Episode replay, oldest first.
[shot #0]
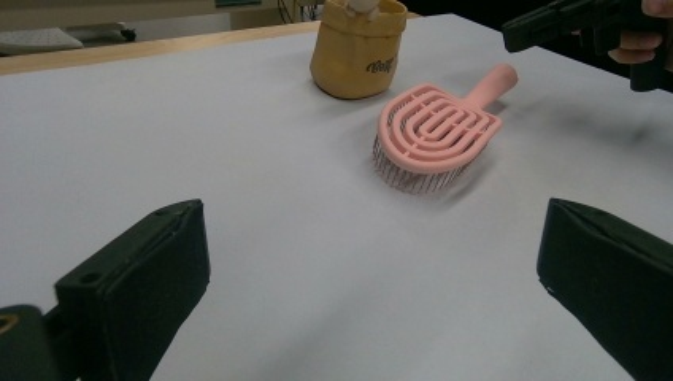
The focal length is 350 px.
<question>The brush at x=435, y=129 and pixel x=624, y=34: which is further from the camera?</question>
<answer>pixel x=624, y=34</answer>
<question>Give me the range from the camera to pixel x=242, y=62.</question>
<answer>36.5 cm</answer>
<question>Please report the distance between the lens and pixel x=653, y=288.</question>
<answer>6.2 cm</answer>
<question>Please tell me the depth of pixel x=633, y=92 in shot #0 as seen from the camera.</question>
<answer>44.8 cm</answer>
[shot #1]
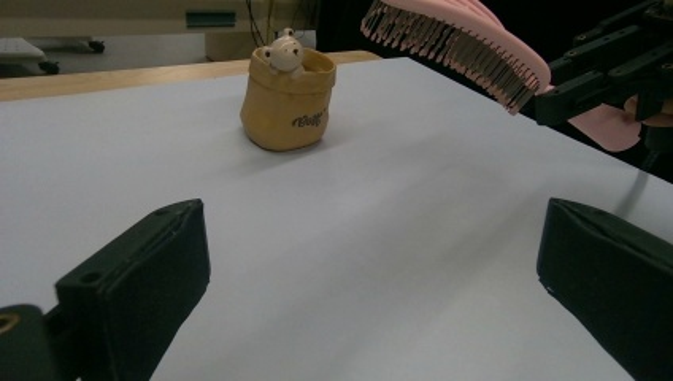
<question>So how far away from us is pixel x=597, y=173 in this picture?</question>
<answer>43.2 cm</answer>
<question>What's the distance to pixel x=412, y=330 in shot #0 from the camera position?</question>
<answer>16.2 cm</answer>
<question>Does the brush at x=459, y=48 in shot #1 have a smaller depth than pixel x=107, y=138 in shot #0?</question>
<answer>yes</answer>
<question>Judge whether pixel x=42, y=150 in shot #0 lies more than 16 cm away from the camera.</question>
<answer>yes</answer>
